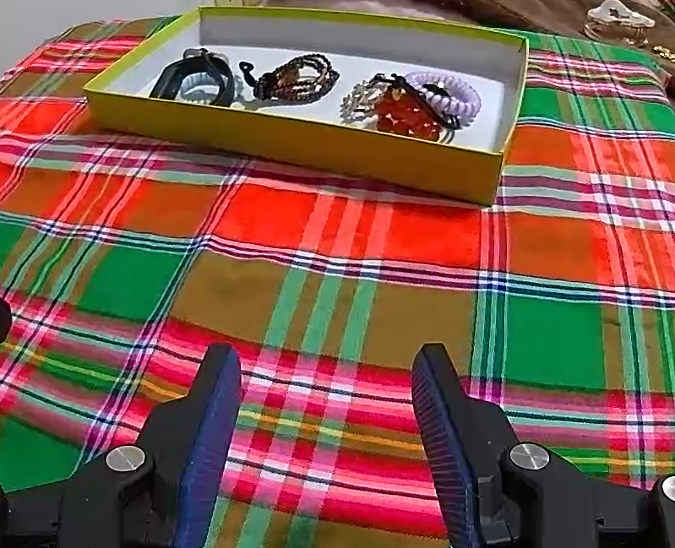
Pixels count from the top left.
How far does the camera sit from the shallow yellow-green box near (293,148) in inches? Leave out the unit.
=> 10.9
